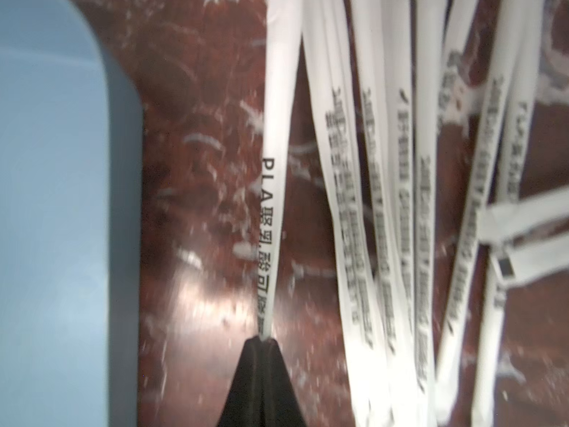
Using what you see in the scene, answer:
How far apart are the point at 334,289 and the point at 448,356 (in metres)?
0.073

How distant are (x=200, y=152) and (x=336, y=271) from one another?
86 mm

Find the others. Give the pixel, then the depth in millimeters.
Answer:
[387, 186], 116 millimeters

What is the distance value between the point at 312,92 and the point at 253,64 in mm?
28

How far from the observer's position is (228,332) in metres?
0.125

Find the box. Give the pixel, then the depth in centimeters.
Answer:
[11,186], 9.5 centimeters

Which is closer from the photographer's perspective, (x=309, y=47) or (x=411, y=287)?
(x=309, y=47)

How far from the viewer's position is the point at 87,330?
0.364 ft

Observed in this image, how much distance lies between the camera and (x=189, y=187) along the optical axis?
11.0cm

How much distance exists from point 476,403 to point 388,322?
8.2 centimetres

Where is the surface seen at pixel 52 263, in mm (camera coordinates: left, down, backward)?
(109, 22, -103)

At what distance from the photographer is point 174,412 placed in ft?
0.419

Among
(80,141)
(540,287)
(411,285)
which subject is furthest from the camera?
(540,287)

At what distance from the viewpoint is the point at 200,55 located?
102mm

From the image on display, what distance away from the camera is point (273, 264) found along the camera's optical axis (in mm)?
114

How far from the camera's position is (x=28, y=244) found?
10.0cm

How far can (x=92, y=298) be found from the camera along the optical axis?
10.9 centimetres

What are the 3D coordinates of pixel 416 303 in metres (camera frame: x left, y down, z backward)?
(-0.064, 0.041, -0.128)

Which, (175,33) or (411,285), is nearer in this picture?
(175,33)
